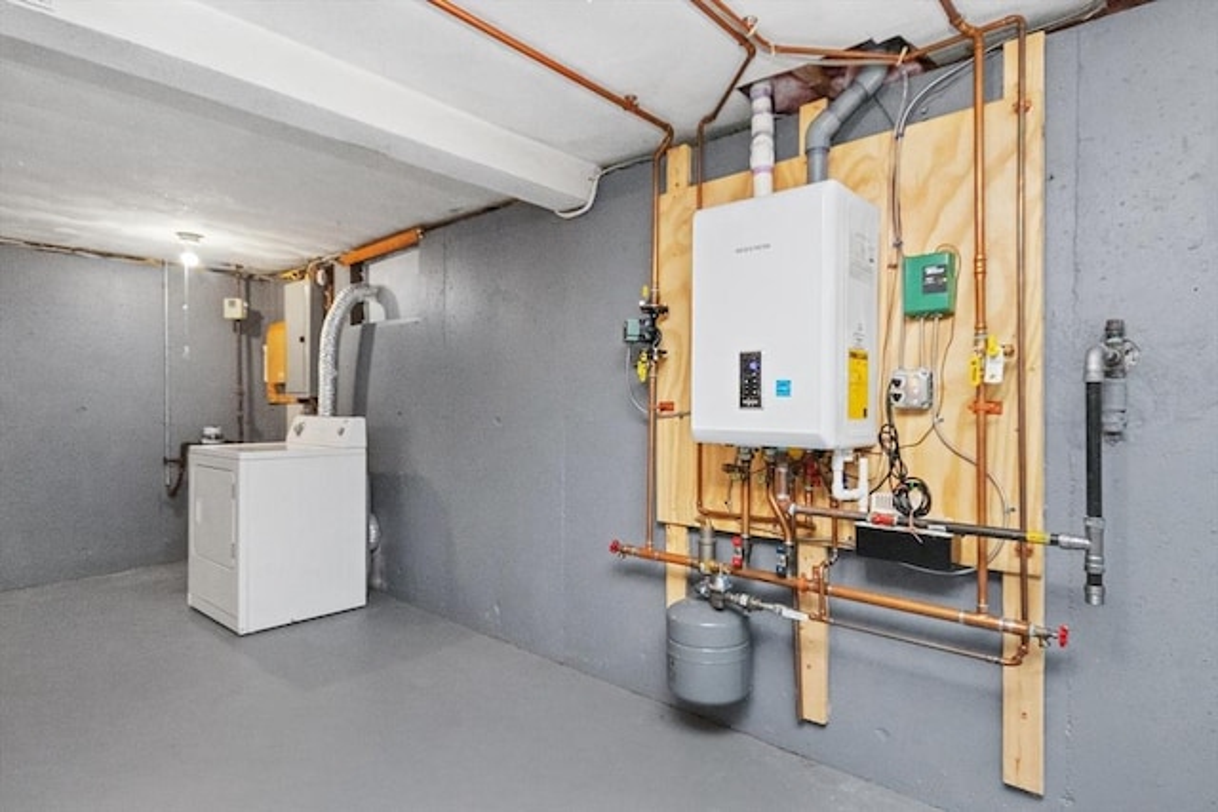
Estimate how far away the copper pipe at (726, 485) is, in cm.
243.2
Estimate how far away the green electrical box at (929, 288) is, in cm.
186.5
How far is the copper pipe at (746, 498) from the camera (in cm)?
228.3
